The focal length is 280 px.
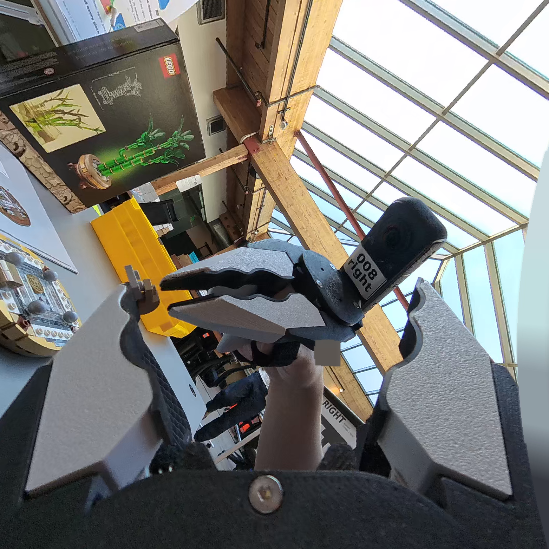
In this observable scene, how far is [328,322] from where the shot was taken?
19.6 cm

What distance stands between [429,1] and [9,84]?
4734 mm

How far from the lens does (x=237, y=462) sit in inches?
91.81

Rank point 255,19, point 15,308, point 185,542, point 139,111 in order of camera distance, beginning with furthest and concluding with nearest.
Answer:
point 255,19
point 139,111
point 15,308
point 185,542

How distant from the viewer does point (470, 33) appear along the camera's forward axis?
3521mm

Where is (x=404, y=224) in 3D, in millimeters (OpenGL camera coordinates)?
(90, 33, -200)

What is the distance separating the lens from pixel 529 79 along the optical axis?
351.2 centimetres

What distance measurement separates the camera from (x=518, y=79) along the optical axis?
3.555m

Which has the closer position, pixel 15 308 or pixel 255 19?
pixel 15 308

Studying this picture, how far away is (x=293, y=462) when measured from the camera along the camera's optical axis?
0.281 metres

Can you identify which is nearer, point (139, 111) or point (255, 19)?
point (139, 111)

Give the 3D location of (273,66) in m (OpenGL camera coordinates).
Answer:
(-0.014, 2.736, -4.037)

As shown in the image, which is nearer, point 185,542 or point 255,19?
point 185,542

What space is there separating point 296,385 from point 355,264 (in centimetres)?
12.3

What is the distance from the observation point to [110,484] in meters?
0.057

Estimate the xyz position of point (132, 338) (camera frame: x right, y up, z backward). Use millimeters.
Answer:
(-49, -23, -95)

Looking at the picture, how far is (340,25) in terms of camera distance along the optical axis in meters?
4.150

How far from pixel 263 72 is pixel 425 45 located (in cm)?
235.9

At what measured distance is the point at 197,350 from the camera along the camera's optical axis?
1.871 m

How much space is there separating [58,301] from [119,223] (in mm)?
414

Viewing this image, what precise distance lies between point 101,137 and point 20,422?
1.587 feet

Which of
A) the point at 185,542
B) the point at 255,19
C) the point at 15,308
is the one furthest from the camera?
the point at 255,19

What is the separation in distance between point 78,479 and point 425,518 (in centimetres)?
6.5
